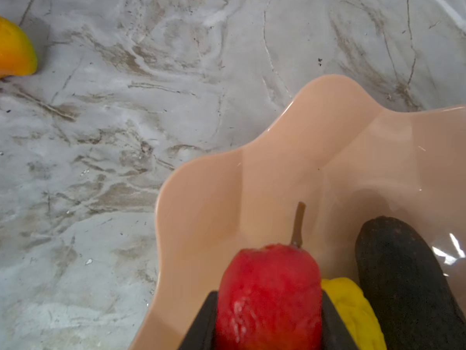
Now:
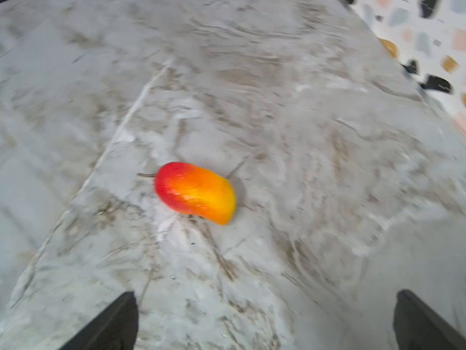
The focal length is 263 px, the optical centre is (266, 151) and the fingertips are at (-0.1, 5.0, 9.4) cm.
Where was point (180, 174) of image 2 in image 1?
out of view
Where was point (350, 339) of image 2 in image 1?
[227, 104]
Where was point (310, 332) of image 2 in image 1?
[182, 120]
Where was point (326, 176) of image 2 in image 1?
out of view
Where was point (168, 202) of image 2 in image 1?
out of view
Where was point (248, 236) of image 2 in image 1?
[73, 71]
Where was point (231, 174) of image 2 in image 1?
[24, 18]
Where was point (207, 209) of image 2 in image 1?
out of view
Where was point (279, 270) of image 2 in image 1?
[125, 84]
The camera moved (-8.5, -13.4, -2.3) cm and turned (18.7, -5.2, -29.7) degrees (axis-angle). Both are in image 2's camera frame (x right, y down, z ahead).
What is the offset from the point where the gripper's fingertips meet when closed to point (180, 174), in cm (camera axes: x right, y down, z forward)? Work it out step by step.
In image 1: out of view, so can't triangulate
Depth by eye ≈ 24.7 cm
Right of the camera ≈ -8.0 cm
Down from the camera ≈ 2.0 cm
From the fingertips = (right, down, depth) − fingertips = (-8.0, 2.0, 24.7) − (-0.1, 5.0, 9.4) = (-7.9, -3.0, 15.3) cm
Between the fingers? no
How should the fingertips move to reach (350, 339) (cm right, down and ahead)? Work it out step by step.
In image 1: (227, 104)
Lens distortion: small, but non-square pixels can throw off triangulation
Depth by eye ≈ 23.8 cm
Right of the camera ≈ 7.6 cm
Down from the camera ≈ 15.9 cm
From the fingertips = (right, down, depth) − fingertips = (7.6, 15.9, 23.8) − (-0.1, 5.0, 9.4) = (7.7, 10.9, 14.4) cm
Between the fingers? no
